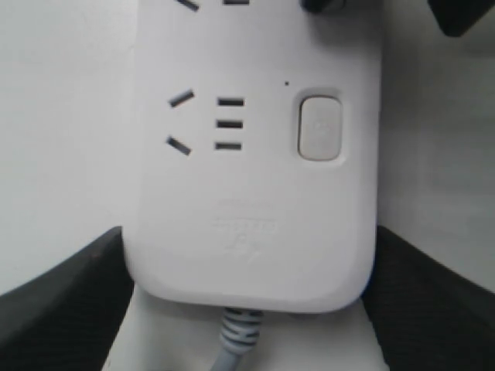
Input: Along the hand's own axes, what displacement gets it to the power strip located at (258, 90)?
A. right by 2 mm, down by 55 mm and forward by 6 mm
B. right by 2 mm, up by 55 mm and forward by 6 mm
Output: B.
